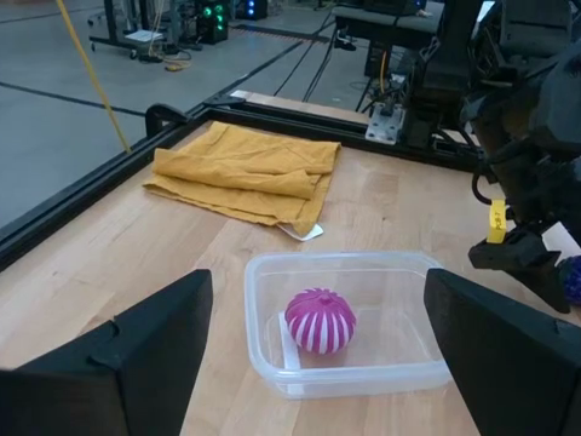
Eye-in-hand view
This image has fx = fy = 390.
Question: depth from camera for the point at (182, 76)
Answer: approximately 3.723 m

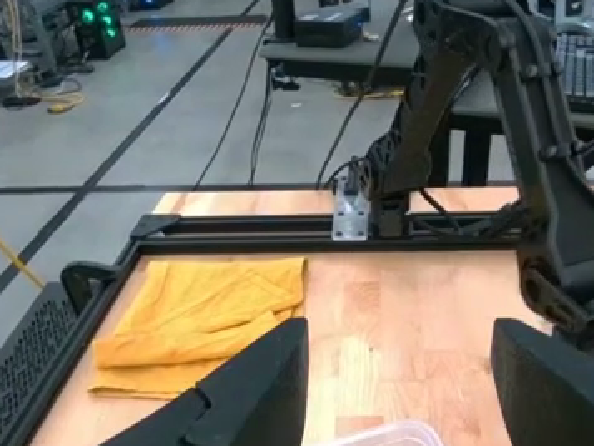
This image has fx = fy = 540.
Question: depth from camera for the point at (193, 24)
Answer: approximately 5.924 m

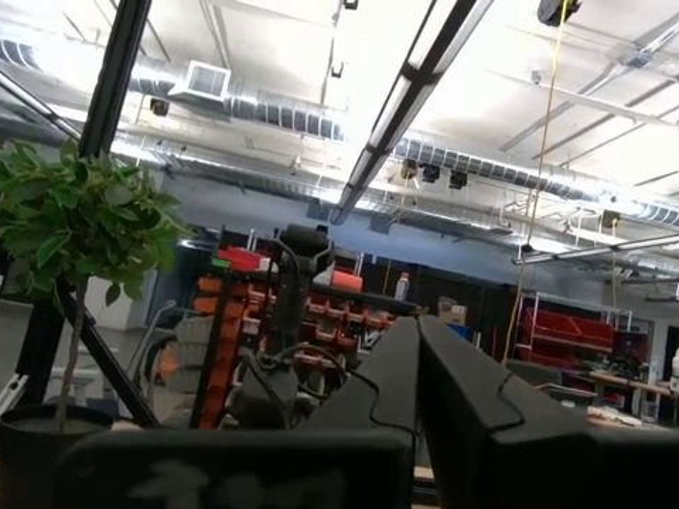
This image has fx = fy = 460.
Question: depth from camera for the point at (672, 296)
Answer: approximately 4.920 m

